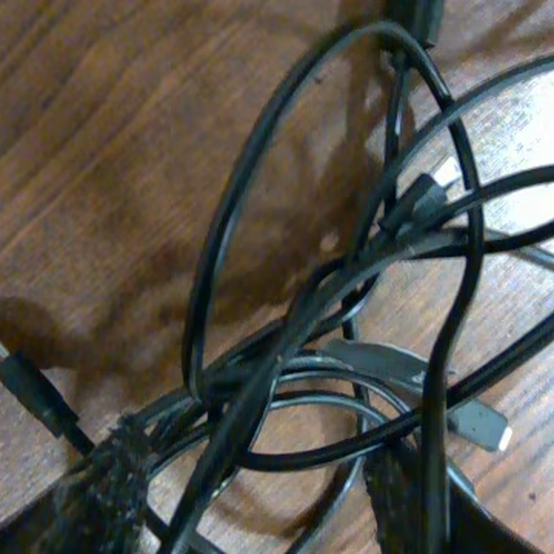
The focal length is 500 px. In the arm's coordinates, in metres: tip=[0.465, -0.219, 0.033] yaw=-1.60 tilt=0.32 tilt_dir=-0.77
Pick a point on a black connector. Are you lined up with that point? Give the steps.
Black connector: at (25, 379)
Where the gripper would land: (243, 397)
Error right in the picture ≈ -0.050 m
Error up in the picture ≈ 0.004 m
Picture right, in the arm's axes = (cos(yaw), sin(yaw)) = (cos(-1.60), sin(-1.60)) = (-0.029, -1.000)
Picture up, in the arm's axes = (-sin(yaw), cos(yaw)) = (1.000, -0.029)
Move = error right * picture right + error up * picture up = -0.050 * (-0.029, -1.000) + 0.004 * (1.000, -0.029) = (0.005, 0.050) m
Goal = tip + move = (0.465, -0.219) + (0.005, 0.050) = (0.470, -0.169) m
Distance to move = sqrt(0.005^2 + 0.050^2) = 0.050 m
Lined up (within 0.02 m)? 0.050 >= 0.02, so no
